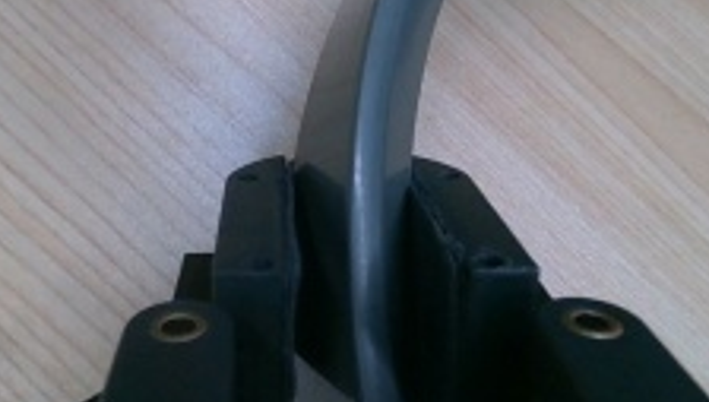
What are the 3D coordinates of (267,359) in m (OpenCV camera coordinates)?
(-0.009, 0.016, 0.072)

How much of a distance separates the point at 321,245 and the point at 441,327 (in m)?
0.02

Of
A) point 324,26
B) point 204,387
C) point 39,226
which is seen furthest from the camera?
point 324,26

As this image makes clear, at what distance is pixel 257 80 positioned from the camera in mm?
138

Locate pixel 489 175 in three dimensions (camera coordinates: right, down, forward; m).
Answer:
(0.028, -0.006, 0.148)

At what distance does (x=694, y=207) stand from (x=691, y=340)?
0.100 ft

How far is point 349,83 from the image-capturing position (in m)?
0.09

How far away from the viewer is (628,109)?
0.547 feet

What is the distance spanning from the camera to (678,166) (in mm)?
166

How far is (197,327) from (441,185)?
0.124ft

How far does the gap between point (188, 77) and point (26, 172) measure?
0.117 ft

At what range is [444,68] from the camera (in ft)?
0.50

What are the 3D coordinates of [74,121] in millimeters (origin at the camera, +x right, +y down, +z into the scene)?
(-52, -15, 123)

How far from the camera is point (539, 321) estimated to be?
7.0cm

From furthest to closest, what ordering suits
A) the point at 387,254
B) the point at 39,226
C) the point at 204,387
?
the point at 39,226 > the point at 387,254 > the point at 204,387

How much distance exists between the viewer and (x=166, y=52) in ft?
0.44

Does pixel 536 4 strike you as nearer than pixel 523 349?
No

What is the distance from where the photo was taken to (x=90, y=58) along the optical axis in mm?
128

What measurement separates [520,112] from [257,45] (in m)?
0.06

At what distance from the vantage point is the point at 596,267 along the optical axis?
0.15 meters

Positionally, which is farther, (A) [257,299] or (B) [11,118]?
(B) [11,118]

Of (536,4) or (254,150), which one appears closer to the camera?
(254,150)
